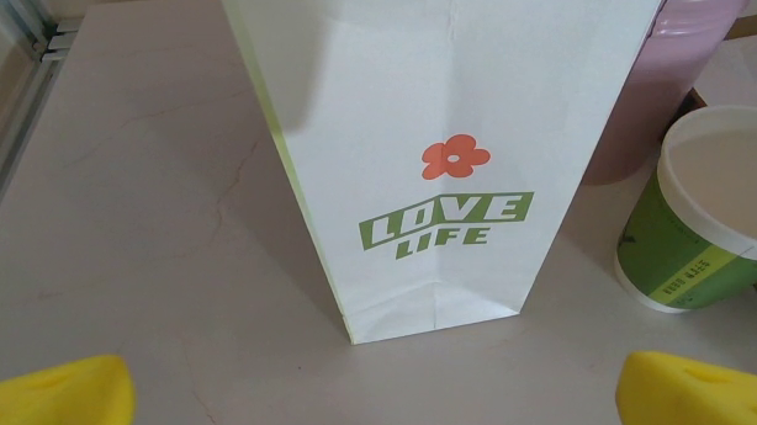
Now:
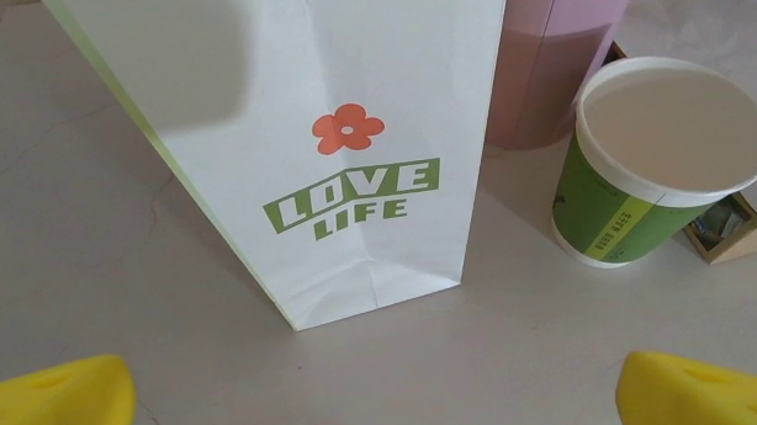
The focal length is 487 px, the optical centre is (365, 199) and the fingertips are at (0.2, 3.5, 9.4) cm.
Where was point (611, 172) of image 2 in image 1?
[694, 220]
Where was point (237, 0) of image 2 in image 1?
[391, 32]
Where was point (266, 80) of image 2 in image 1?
[395, 107]
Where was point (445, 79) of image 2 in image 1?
[560, 120]
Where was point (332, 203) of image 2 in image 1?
[419, 226]
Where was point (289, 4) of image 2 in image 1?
[435, 39]
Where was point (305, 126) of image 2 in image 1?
[416, 151]
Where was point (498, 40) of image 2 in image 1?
[620, 89]
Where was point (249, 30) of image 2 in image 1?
[393, 59]
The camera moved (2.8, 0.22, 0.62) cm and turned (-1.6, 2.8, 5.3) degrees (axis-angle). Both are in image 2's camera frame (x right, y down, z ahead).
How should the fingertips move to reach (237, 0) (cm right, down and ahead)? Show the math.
Match in image 1: (391, 32)
Lens distortion: small
With the camera's turn undone = (391, 32) rotated by (1.6, -2.8, -5.3) degrees = (351, 16)
Parallax in x = 351 - 237 = 114 px
Pixels from centre = 351 - 365 = -14 px
Depth = (focal length * move right - pixels from centre * move ahead) / parallax = (487 * 2.8 - (-14) * 0.62) / 114 = (1363.6 - (-8.68)) / 114 = 1372.28 / 114 = 12.0 cm
Right of the camera = (x - centre x) * depth / focal length = (237 - 365) * 12.0 / 487 = -3.2 cm
Down from the camera = (y - centre y) * depth / focal length = (0 - 199) * 12.0 / 487 = -4.9 cm
Offset = (right, down, depth) - fingertips = (-3.2, -4.9, 12.0) - (0.2, 3.5, 9.4) = (-3.4, -8.4, 2.6) cm
Would the fingertips close on that exact spot? no
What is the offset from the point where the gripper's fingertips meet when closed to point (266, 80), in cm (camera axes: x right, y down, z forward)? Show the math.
Match in image 1: (395, 107)
Lens distortion: small
With the camera's turn undone = (395, 107) rotated by (1.6, -2.8, -5.3) degrees = (362, 92)
Parallax in x = 362 - 266 = 96 px
Pixels from centre = 362 - 365 = -3 px
Depth = (focal length * move right - pixels from centre * move ahead) / parallax = (487 * 2.8 - (-3) * 0.62) / 96 = (1363.6 - (-1.86)) / 96 = 1365.46 / 96 = 14.2 cm
Right of the camera = (x - centre x) * depth / focal length = (266 - 365) * 14.2 / 487 = -2.9 cm
Down from the camera = (y - centre y) * depth / focal length = (80 - 199) * 14.2 / 487 = -3.5 cm
Offset = (right, down, depth) - fingertips = (-2.9, -3.5, 14.2) - (0.2, 3.5, 9.4) = (-3.1, -7.0, 4.8) cm
Would the fingertips close on that exact spot? no
